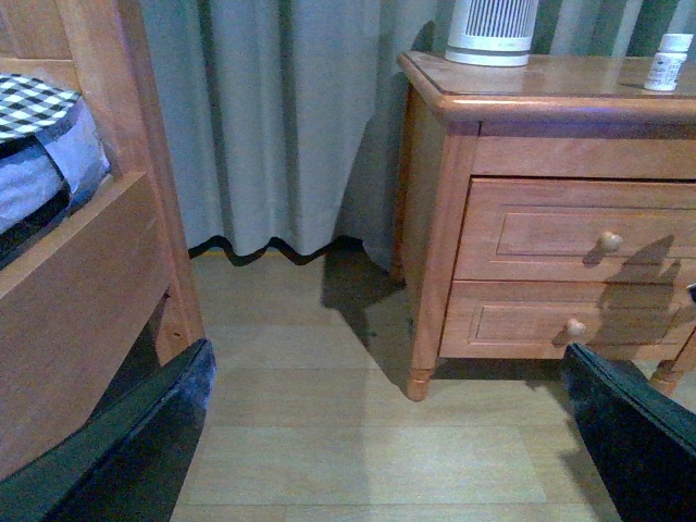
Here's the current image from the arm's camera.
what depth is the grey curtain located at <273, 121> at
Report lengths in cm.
91.7

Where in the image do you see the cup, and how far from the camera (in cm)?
not found

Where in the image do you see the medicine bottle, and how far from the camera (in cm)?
<666, 61>, 50.0 centimetres

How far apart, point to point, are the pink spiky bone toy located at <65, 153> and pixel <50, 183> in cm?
not in this picture

